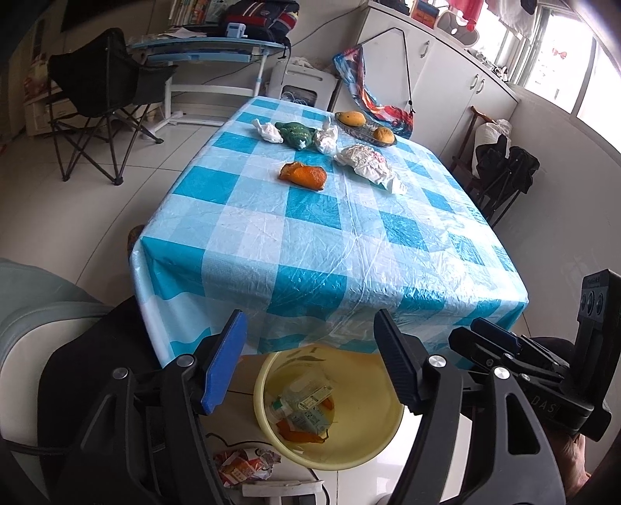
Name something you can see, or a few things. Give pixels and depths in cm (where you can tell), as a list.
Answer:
- yellow basin [373, 451]: 22.3 cm
- crumpled paper bag [367, 165]: 29.6 cm
- crumpled wrapper [245, 464]
- checked tablecloth [311, 241]: 19.9 cm
- green knitted toy [296, 134]: 30.8 cm
- clear plastic bottle [307, 396]

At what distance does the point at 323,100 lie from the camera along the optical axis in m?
1.136

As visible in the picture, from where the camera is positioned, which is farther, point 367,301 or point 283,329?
point 283,329

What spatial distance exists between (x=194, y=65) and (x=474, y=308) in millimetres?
1748

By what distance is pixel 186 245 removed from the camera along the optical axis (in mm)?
160

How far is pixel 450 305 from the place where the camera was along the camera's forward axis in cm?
20.3

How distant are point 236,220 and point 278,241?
40 millimetres

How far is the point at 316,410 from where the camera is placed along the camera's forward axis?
41.7 cm

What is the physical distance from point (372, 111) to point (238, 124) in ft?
3.489

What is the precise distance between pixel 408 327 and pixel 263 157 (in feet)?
0.851

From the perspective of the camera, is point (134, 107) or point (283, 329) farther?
point (134, 107)

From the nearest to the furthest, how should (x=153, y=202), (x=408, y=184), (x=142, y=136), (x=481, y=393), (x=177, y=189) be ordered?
1. (x=481, y=393)
2. (x=177, y=189)
3. (x=408, y=184)
4. (x=153, y=202)
5. (x=142, y=136)

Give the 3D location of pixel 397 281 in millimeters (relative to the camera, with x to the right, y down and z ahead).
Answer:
(76, 26, 195)

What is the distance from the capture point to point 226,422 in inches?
15.33

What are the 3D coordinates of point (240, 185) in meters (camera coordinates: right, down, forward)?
(-0.068, -0.066, 0.226)

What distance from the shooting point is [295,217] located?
0.705 ft

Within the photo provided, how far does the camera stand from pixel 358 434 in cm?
32.1

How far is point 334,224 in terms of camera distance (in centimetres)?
22.6
